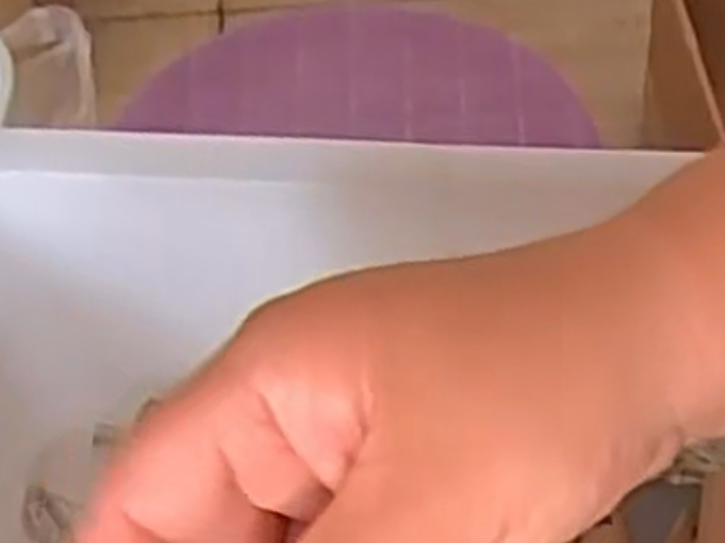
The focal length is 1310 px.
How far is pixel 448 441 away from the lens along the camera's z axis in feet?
0.749

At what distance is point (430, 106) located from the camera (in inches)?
29.23

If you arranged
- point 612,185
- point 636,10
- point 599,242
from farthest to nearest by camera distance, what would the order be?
1. point 636,10
2. point 612,185
3. point 599,242

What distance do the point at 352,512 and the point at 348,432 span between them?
0.014 m

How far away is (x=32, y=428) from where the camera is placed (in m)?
0.396

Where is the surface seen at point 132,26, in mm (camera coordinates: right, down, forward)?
(-206, -220, 1184)

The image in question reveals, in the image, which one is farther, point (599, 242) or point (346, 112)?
point (346, 112)

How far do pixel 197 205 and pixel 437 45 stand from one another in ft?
1.477

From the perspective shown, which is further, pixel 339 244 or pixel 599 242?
pixel 339 244

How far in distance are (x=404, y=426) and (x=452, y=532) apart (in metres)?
0.020

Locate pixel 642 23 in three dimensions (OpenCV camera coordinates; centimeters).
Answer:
(24.7, -21.9, 114.1)

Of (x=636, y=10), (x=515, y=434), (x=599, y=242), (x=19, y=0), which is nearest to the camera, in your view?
(x=515, y=434)

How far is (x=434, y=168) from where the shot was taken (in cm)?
33.7

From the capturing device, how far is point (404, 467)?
0.230 metres

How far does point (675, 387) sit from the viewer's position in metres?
0.239

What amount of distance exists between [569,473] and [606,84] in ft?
2.968

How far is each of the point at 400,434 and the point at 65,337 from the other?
6.84 inches

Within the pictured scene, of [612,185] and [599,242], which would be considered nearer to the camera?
[599,242]

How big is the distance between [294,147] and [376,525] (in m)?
0.130

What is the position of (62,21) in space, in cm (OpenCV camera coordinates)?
(-18.9, -15.8, 83.4)

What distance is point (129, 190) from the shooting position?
338 mm

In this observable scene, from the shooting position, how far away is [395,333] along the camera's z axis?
232 mm

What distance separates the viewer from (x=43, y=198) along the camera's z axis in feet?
1.110
